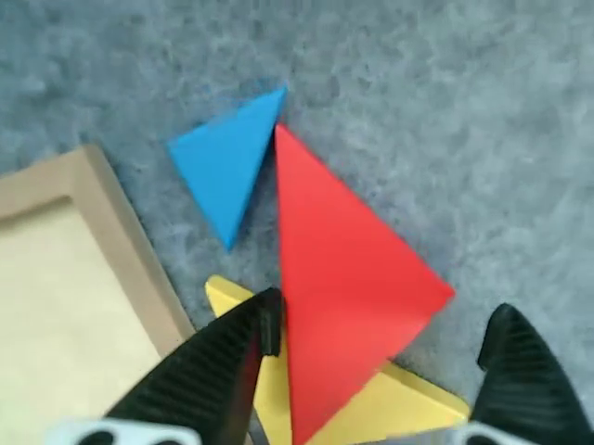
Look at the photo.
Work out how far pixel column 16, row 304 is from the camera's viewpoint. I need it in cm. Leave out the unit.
13.6
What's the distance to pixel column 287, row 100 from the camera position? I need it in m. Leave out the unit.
0.113
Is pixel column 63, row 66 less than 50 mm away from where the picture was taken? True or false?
False.
